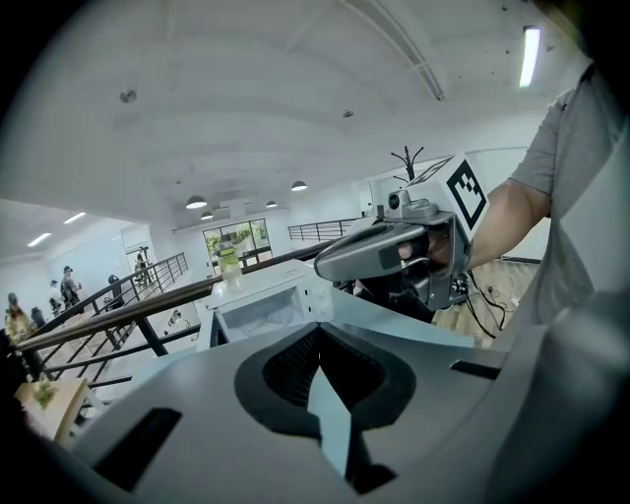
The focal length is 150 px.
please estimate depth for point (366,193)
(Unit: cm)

460.4

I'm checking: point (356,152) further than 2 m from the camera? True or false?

true

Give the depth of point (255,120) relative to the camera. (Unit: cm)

245.7

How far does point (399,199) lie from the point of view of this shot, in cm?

15.2

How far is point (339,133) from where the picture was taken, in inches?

141.8

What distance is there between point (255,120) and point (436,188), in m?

3.889

